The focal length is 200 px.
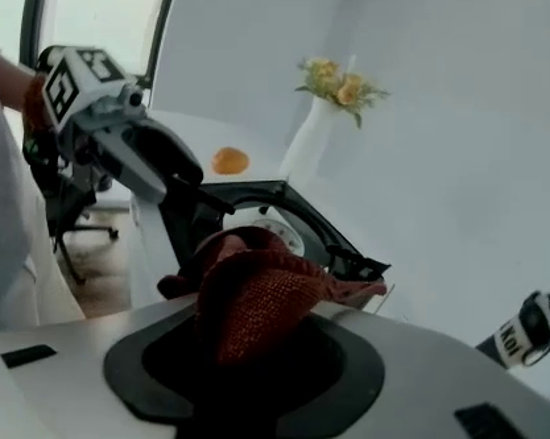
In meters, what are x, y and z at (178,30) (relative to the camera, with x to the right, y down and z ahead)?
(-0.501, -1.032, 0.721)

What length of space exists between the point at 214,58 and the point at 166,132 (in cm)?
112.8

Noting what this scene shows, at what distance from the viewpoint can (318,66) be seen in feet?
1.30

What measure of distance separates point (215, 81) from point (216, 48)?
8.01 inches

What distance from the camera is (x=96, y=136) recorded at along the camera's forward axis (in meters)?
0.13

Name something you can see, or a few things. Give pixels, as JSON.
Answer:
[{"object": "red woven cloth", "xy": [261, 295]}]

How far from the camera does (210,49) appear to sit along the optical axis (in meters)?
0.87

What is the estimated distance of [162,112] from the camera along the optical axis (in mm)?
615

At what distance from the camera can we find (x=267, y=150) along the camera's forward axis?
2.271ft

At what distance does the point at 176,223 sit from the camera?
0.18 m

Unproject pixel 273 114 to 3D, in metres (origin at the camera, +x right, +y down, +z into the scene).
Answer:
(0.006, -0.784, 1.360)

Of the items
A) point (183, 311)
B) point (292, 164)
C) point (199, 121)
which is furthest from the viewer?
point (199, 121)

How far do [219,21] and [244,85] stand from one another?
42.8cm

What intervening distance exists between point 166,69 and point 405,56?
133.1cm

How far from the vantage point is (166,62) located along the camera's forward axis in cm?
81.8

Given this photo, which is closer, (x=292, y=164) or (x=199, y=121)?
(x=292, y=164)

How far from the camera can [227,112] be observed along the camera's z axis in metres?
1.19

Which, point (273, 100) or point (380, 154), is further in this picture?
point (273, 100)
